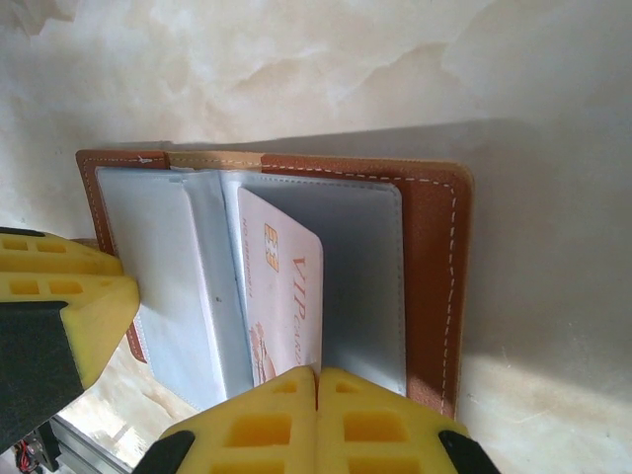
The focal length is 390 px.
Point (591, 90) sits 2.8 in from the camera.
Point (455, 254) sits 3.4 in from the camera.
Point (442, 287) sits 3.6 in from the camera.
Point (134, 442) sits 9.7 in from the camera.
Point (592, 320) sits 3.3 in from the camera.
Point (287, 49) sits 3.9 in from the camera.
